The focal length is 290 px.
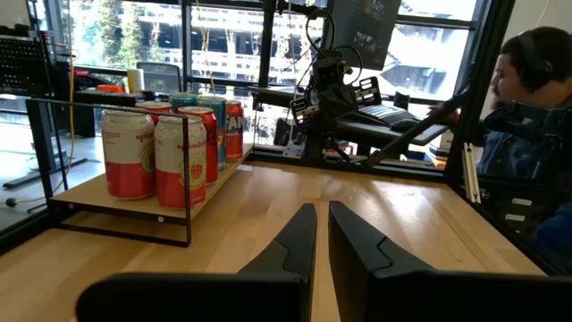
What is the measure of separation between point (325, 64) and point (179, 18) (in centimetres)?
313.7

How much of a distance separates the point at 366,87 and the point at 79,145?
3352mm

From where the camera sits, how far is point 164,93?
2.869 meters

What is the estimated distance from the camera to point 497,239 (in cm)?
49.1

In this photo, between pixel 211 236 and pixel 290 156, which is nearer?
pixel 211 236

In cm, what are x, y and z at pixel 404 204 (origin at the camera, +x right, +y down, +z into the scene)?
(23.8, 8.3, 59.2)

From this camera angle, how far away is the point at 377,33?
1203 mm

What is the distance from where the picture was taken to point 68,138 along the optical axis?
2753 millimetres

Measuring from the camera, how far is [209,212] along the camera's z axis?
1.609 ft

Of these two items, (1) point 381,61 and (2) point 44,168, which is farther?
(1) point 381,61

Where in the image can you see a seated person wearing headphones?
(527, 98)

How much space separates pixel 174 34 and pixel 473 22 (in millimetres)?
3288

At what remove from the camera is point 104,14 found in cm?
301.4

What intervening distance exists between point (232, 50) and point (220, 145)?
3.030m

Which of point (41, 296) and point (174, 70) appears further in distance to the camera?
point (174, 70)

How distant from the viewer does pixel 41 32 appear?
1.815m

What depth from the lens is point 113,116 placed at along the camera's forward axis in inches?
14.47

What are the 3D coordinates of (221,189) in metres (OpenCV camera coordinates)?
(-0.135, 0.051, 0.581)
